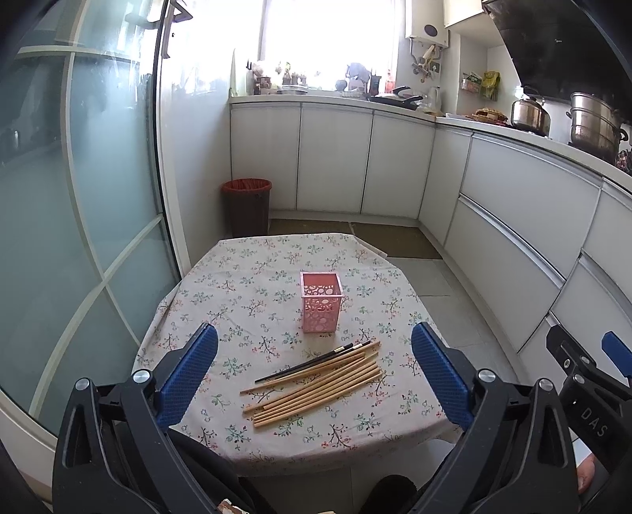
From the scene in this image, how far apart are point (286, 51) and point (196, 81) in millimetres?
1202

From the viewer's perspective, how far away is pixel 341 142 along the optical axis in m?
1.262

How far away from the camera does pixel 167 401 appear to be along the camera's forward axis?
6.0 centimetres

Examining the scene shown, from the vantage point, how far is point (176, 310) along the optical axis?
1.494 feet

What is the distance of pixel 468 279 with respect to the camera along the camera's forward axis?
952 millimetres

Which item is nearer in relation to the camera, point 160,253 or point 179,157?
point 160,253

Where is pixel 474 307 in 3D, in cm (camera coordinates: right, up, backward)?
(71.1, -22.1, -91.3)

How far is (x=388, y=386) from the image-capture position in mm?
352

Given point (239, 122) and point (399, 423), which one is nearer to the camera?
point (399, 423)

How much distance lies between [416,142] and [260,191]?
37.14 inches

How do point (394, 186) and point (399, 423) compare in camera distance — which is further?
point (394, 186)

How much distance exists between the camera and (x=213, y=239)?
1.183 meters

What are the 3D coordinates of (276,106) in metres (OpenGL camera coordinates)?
(-0.219, 0.836, -1.144)

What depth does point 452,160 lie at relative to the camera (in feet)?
3.462

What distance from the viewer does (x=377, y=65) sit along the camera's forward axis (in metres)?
1.460

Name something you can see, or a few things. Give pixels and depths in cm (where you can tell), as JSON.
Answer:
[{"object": "dark bin", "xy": [247, 206], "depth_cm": 117.6}, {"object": "upright holder", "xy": [321, 301], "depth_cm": 41.8}, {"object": "frosted glass door", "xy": [79, 198]}, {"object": "small table", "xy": [245, 277], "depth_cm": 57.9}]

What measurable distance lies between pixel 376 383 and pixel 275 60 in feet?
6.968

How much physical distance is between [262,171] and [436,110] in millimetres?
1369
